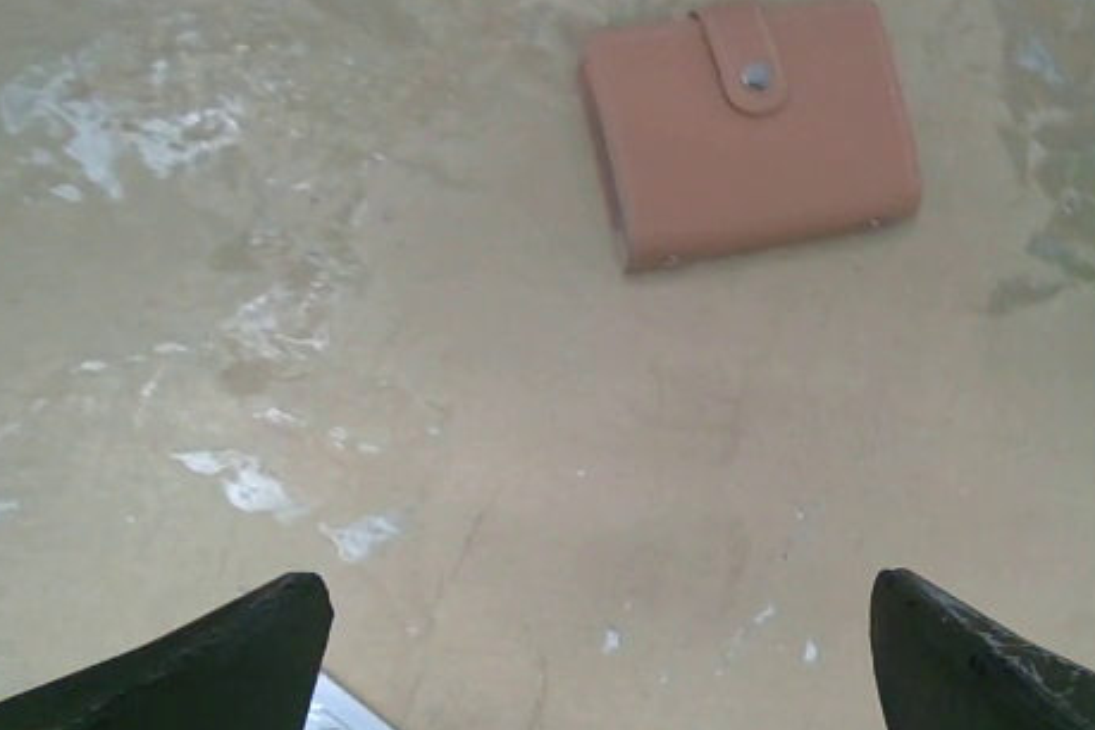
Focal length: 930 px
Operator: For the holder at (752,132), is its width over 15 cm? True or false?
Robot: false
